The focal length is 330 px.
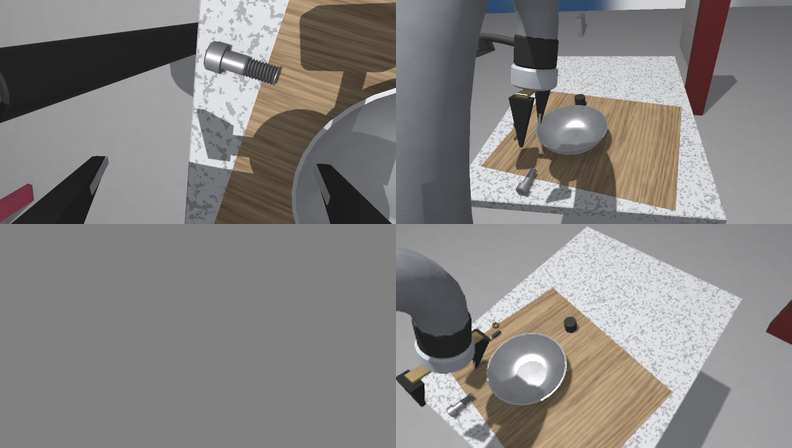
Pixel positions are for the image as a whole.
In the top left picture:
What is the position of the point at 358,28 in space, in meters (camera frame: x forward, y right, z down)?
(0.239, 0.117, -0.061)

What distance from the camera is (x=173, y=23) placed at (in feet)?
3.876

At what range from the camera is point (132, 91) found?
1.335 meters

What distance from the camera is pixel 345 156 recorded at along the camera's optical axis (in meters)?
0.260

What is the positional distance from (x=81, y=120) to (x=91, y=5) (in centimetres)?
51.1

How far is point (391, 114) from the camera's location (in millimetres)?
235

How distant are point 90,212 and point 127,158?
0.423 meters

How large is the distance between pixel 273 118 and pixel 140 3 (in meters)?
1.046

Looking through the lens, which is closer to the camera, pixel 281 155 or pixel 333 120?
pixel 333 120

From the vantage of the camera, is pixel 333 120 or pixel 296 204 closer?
pixel 333 120

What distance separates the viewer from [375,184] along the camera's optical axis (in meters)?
0.263

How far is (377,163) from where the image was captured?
25.8cm

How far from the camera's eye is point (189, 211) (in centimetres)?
34.9

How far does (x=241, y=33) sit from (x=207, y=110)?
78 millimetres

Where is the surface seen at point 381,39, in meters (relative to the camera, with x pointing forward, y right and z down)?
(0.236, 0.132, -0.052)

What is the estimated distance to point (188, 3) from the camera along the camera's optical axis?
1140 mm

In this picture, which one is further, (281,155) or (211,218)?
(211,218)
